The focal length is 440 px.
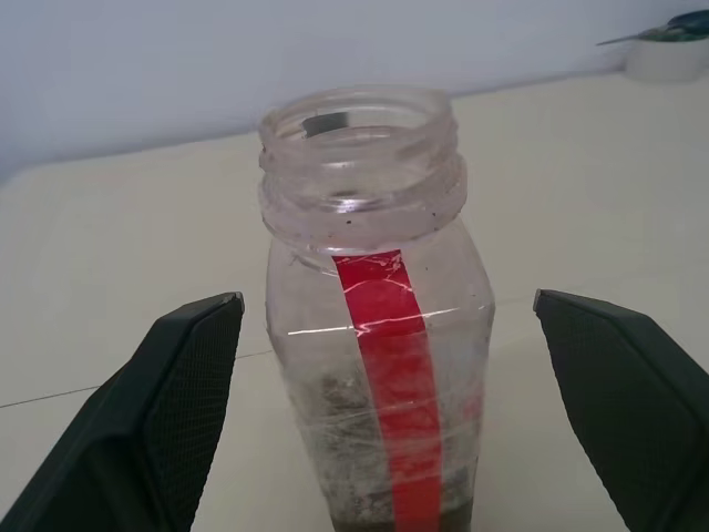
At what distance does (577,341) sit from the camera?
0.277 feet

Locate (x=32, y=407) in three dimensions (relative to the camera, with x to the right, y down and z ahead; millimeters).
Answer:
(-179, 77, 241)

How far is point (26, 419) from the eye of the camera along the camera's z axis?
23.5cm

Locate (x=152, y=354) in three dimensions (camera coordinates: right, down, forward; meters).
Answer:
(-0.032, 0.013, 0.068)

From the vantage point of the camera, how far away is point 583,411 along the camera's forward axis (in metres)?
0.081

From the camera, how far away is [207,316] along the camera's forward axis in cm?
8.1

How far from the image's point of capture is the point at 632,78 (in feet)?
1.814

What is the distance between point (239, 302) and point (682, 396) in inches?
3.22

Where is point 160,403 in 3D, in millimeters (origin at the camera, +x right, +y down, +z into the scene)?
(-27, 19, 61)

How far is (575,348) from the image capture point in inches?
3.34

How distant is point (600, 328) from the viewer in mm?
77

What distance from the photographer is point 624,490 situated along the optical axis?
0.070 meters

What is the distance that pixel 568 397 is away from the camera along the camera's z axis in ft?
0.286

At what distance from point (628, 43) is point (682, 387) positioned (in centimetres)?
66.9
